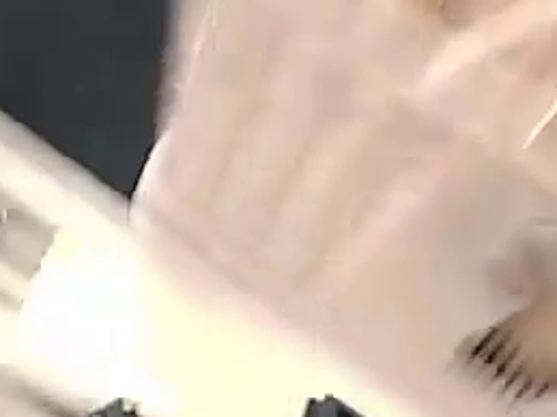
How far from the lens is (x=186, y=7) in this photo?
0.999 ft

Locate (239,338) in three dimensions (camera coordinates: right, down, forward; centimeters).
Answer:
(-1.1, 3.7, 27.8)

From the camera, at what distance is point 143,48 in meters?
0.297

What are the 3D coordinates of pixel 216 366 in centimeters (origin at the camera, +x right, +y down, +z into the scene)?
(-1.8, 4.5, 27.4)

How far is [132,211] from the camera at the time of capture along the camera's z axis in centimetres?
28.2

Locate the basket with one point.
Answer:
(493, 166)

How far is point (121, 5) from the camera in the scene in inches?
11.78

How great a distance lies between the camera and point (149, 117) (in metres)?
0.291

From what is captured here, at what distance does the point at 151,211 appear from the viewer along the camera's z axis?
10.91 inches

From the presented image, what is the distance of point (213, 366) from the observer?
27.4 cm

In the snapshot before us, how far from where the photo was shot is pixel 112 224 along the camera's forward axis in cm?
27.9

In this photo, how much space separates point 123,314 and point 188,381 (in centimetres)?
2.6
